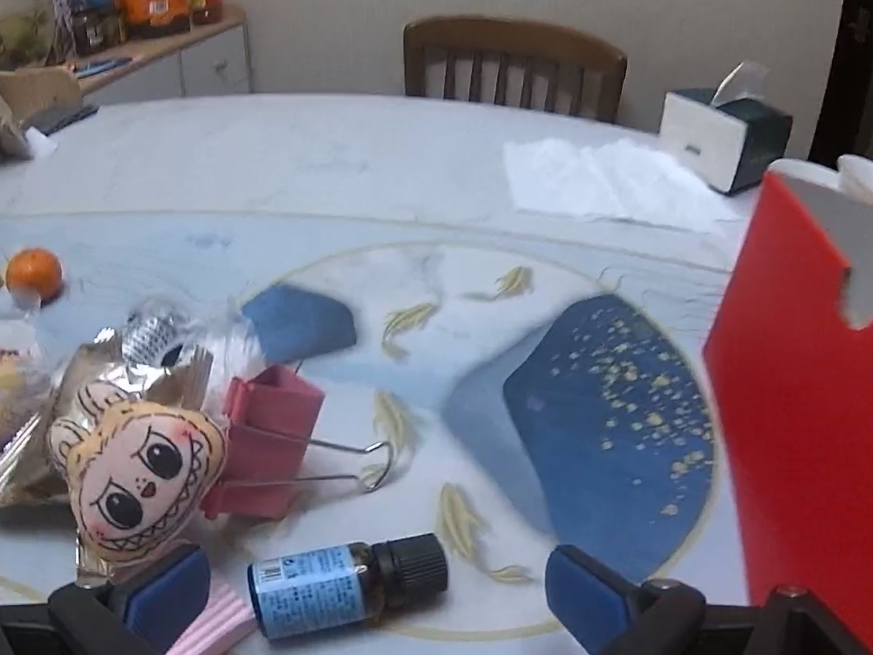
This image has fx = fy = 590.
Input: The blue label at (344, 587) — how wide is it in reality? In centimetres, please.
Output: 3.1 centimetres wide.
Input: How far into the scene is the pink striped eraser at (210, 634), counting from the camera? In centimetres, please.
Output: That's 17.6 centimetres.
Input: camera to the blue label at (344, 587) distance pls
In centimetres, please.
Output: It's 17.1 centimetres away.
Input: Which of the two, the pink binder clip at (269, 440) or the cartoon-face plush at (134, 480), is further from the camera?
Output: The pink binder clip, it's more distant.
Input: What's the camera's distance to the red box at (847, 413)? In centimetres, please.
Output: 14.0 centimetres or so.
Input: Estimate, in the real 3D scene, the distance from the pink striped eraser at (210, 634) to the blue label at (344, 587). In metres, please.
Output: 0.049 metres
